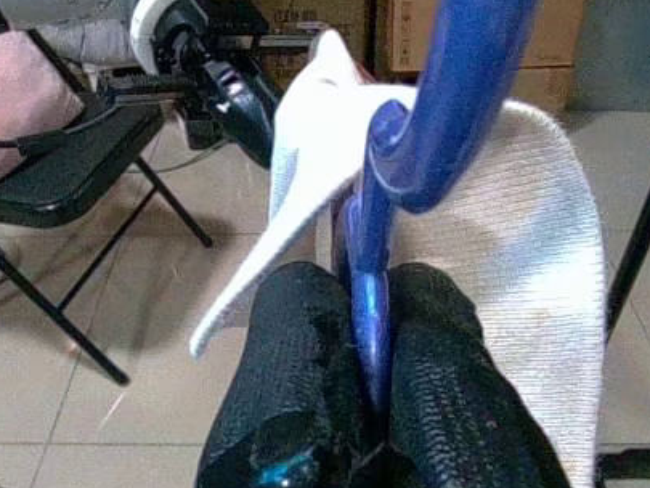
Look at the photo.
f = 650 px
Q: Say the depth of the folding chair seen at (x=40, y=170). I need it in meters. Number only.
A: 0.952
Q: i need the depth for point (x=265, y=248)
I need it in meters. Number only.
A: 0.111
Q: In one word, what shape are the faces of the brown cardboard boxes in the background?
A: Rectangular
Q: Please determine how far apart the folding chair seen at (x=40, y=170) and point (x=265, y=248) are. I need it in meters. Number only.
A: 0.944
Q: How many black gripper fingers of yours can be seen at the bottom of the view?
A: Two of your black gripper fingers can be seen.
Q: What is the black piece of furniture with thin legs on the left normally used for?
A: It is normally used for sitting on.
